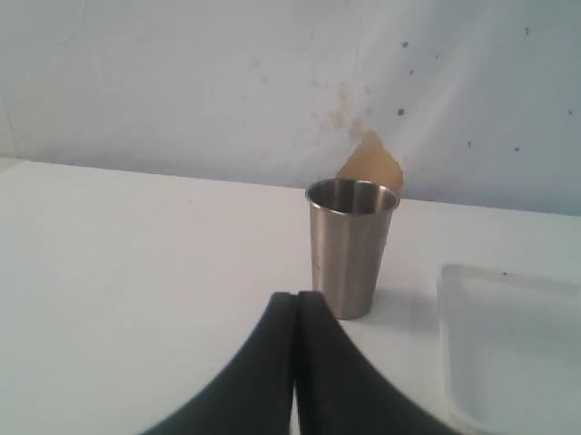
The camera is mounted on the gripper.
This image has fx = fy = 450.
Point to the table, then give the depth in cm. [137, 273], 50.5 cm
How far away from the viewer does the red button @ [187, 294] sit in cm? I don't see any red button in this image.
